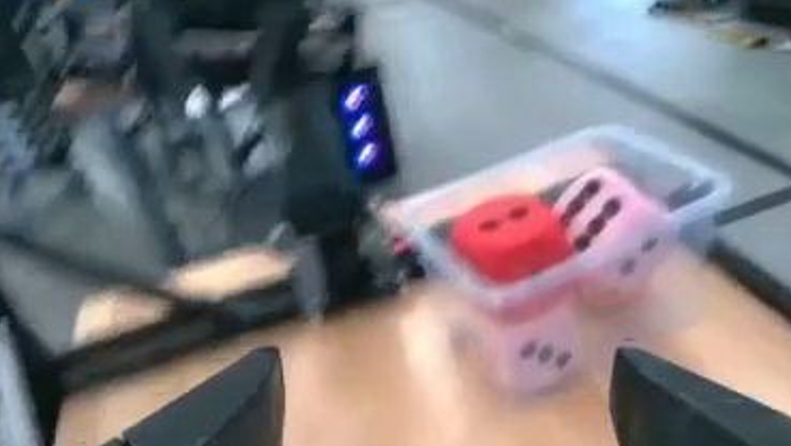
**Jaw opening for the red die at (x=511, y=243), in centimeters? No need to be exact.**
Probably around 8 cm.

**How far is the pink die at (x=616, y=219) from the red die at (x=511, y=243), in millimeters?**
~95 mm

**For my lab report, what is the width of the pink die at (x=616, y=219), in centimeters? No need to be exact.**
8 cm or so.

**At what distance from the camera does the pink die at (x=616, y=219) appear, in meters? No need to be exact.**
Around 0.58 m.

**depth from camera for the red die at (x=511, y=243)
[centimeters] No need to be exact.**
Roughly 56 cm from the viewpoint.

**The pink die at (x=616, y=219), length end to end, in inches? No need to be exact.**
I'd say 5 in.

